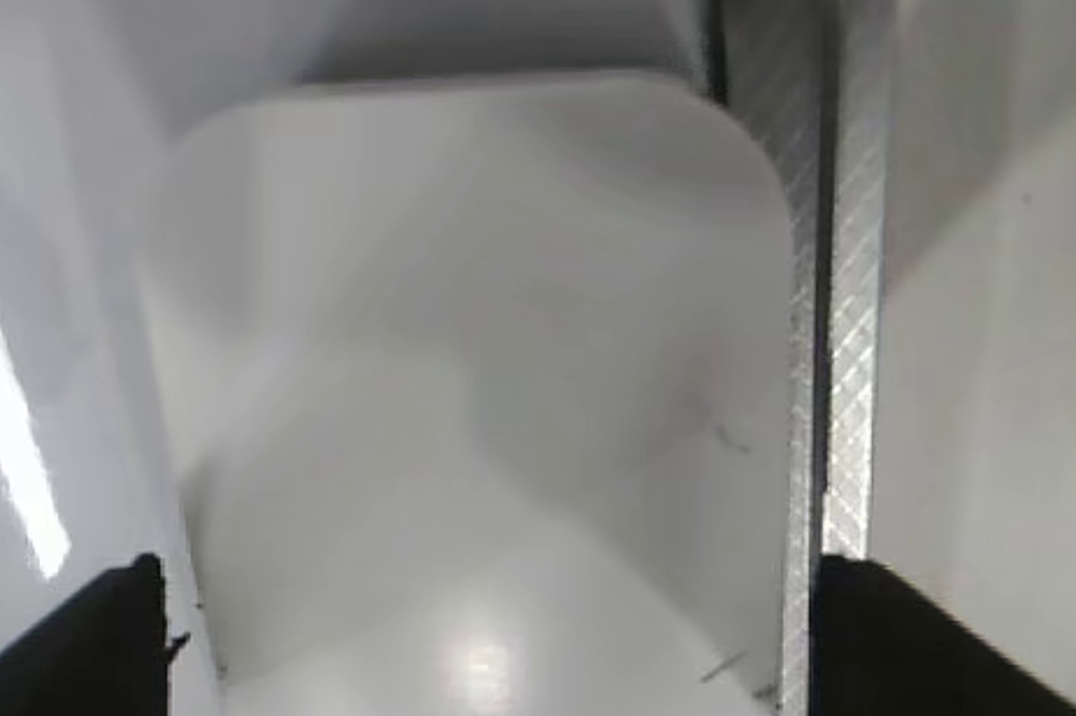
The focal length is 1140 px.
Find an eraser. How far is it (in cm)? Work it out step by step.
Pixel: (489, 514)
Opposite edges: (191, 537), (775, 537)
Size in pixels = 775 - 191 = 584 px
Real size: about 6.2 cm
Depth = focal length * real size / size in pixels = 1140 * 6.2 / 584 = 12.1 cm
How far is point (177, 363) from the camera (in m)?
0.117
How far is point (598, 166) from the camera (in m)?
0.108
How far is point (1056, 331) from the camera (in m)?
0.149
